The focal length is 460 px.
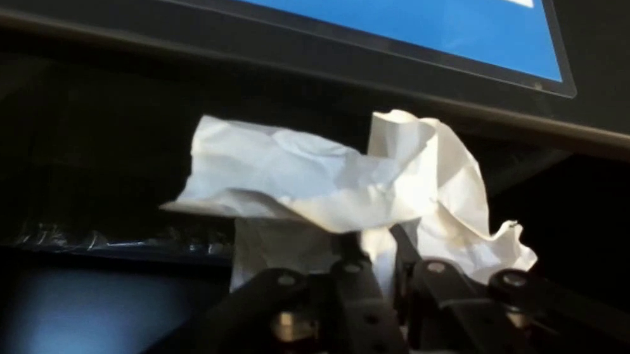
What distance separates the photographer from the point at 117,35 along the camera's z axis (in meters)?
0.139

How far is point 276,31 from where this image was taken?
160 mm

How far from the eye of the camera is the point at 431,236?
14.9 centimetres

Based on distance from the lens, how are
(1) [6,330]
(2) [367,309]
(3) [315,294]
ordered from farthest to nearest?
1. (1) [6,330]
2. (3) [315,294]
3. (2) [367,309]

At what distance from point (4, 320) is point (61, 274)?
67mm

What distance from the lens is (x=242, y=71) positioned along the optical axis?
155mm

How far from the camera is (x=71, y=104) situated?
48.2cm

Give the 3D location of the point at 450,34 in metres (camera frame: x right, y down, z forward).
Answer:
(0.055, -0.058, 0.193)

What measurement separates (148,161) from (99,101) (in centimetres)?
8.4

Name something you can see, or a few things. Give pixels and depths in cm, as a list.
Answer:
- crumpled white paper (307, 169): 13.4 cm

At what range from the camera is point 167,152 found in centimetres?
52.3

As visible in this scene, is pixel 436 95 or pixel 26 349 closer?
pixel 436 95

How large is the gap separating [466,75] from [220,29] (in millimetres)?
98

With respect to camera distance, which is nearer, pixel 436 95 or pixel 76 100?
pixel 436 95

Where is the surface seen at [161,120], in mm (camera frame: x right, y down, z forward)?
(-175, -65, 522)

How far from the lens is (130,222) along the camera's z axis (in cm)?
49.3

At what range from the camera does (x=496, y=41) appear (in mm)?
202

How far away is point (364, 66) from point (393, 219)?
0.065m
